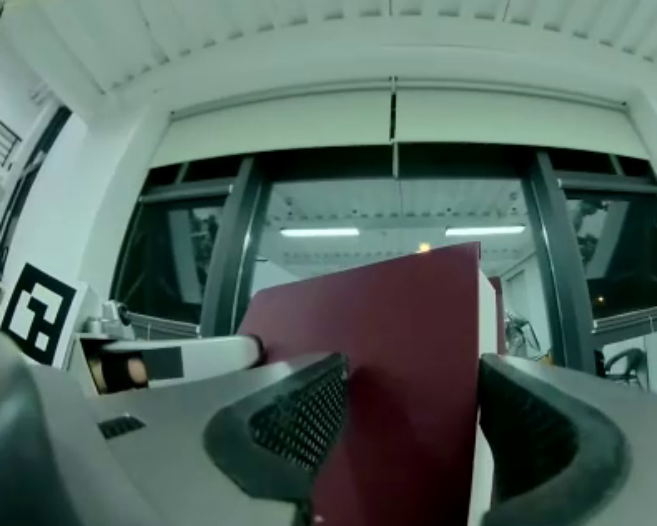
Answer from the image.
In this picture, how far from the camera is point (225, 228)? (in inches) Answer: The camera is 53.9 in from point (225, 228).
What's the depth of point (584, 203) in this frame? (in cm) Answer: Estimated at 85.2 cm.
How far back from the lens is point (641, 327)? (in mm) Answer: That's 596 mm.
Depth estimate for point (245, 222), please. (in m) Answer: It's about 1.447 m away.
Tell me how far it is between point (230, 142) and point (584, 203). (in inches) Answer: Close to 84.6 in.
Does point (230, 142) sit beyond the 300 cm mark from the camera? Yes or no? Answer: No.
